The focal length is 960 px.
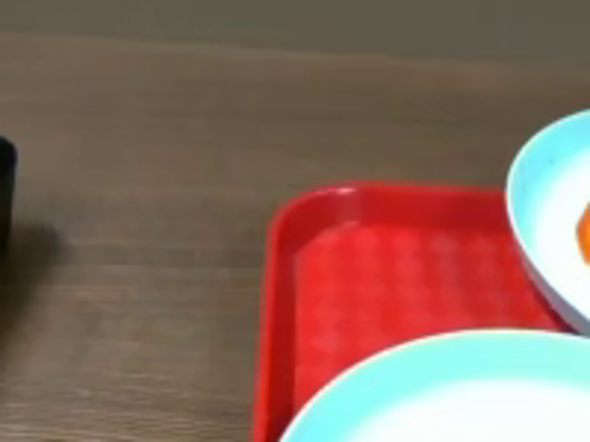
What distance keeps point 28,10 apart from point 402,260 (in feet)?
1.09

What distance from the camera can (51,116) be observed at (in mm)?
521

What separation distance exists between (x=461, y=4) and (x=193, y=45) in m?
0.17

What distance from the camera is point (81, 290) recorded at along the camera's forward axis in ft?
1.29

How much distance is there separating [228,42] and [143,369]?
310 mm

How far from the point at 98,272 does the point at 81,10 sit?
0.27 metres

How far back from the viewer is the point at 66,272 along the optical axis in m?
0.40

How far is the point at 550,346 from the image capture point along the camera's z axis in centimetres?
34.7

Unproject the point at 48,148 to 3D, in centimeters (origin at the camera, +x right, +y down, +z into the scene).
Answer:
(-12.6, -3.8, 48.9)

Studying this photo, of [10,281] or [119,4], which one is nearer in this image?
[10,281]

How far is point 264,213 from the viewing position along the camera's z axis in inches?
17.66

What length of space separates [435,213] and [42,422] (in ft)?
0.66

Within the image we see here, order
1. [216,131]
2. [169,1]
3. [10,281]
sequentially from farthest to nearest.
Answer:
[169,1] > [216,131] > [10,281]

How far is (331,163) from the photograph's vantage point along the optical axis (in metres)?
0.49

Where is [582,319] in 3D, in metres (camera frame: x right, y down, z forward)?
(0.109, 0.037, 0.366)

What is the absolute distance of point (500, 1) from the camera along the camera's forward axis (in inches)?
23.43

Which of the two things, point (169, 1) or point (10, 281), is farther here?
point (169, 1)

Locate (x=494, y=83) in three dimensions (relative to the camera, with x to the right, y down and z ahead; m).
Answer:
(0.122, -0.085, 0.583)

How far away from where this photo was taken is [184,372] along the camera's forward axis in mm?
358

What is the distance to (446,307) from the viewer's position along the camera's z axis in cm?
39.4

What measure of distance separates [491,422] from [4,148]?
226 millimetres

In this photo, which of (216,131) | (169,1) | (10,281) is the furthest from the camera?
(169,1)
